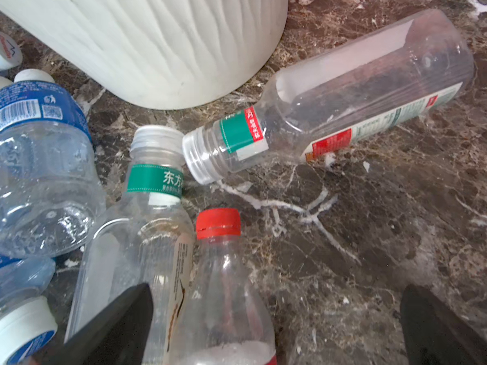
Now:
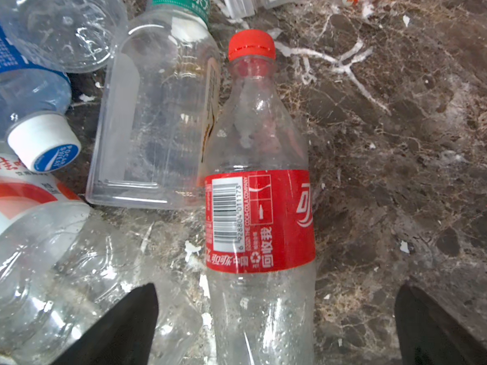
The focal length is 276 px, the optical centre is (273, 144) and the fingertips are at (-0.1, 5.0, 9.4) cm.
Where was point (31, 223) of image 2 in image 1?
out of view
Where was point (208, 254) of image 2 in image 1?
out of view
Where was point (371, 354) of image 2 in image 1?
out of view
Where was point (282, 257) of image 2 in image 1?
out of view
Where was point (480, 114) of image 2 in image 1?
[450, 259]
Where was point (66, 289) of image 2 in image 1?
out of view
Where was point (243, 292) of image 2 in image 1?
out of view
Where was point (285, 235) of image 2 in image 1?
out of view
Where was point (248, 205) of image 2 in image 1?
out of view
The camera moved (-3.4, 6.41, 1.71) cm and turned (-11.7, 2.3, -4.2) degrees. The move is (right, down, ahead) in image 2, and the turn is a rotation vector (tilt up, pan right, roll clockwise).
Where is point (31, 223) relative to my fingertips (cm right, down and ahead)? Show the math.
Match in image 1: out of view, so can't triangulate
Depth ~ 14.4 cm
Right of the camera ~ -12.7 cm
Down from the camera ~ 3.9 cm
Offset = (right, down, depth) - fingertips = (-12.7, 3.9, 14.4) - (-0.1, 5.0, 9.4) = (-12.6, -1.1, 5.0) cm
Between the fingers? no
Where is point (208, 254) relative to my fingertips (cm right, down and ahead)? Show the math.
Match in image 1: out of view, so can't triangulate
Depth ~ 14.1 cm
Right of the camera ~ -3.3 cm
Down from the camera ~ 5.3 cm
Offset = (right, down, depth) - fingertips = (-3.3, 5.3, 14.1) - (-0.1, 5.0, 9.4) = (-3.2, 0.3, 4.7) cm
Between the fingers? no
